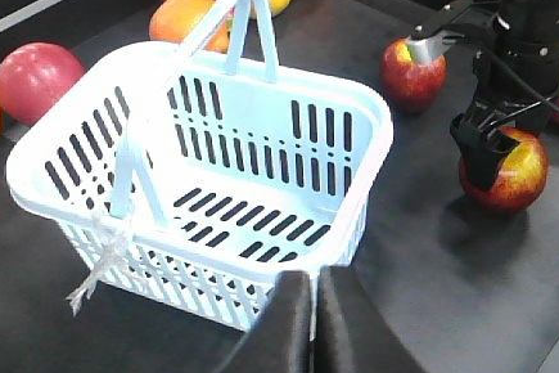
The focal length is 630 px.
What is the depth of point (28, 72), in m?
0.672
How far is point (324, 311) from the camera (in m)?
0.098
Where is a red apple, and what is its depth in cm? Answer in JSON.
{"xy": [411, 85], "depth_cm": 65.9}
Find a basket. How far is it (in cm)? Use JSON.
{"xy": [201, 172], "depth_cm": 66.2}
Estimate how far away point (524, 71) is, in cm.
48.9
